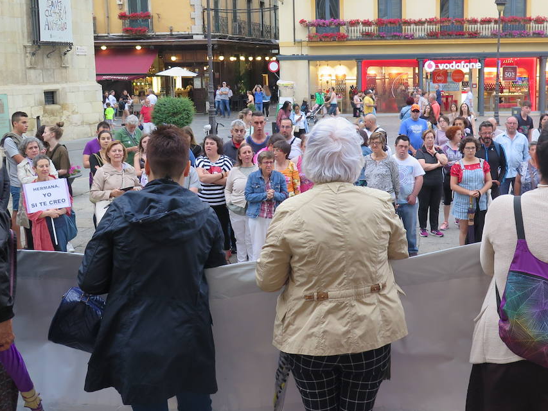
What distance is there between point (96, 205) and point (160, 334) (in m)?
4.85

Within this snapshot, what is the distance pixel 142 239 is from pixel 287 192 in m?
4.51

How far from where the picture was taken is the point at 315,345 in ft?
9.21

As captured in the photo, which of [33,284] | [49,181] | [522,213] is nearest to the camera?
[522,213]

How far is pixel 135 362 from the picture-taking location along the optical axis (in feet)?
9.97

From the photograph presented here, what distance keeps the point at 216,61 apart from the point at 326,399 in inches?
1527

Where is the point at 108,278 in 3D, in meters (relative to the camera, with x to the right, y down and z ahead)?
(-0.71, 0.32, 3.09)

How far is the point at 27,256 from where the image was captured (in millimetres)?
3967

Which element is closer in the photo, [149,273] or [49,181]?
[149,273]

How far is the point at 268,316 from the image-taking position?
3680 mm

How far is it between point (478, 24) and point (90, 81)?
19001 millimetres

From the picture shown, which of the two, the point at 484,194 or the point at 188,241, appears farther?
the point at 484,194

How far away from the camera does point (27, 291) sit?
403 cm

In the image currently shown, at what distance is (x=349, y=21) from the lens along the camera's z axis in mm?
33176

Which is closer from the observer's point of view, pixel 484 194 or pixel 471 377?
pixel 471 377

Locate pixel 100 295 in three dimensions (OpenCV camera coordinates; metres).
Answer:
(-0.79, 0.41, 3.26)

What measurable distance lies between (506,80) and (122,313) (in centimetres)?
3394

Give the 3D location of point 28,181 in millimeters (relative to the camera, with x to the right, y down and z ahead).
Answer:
(-2717, -276, 7926)

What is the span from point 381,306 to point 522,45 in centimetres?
3347

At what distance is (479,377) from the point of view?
9.53 feet

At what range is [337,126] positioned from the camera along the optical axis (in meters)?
3.03

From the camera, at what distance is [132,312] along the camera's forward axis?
3051 millimetres

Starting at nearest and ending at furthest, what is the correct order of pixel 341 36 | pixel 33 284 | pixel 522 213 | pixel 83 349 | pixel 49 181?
pixel 522 213
pixel 83 349
pixel 33 284
pixel 49 181
pixel 341 36
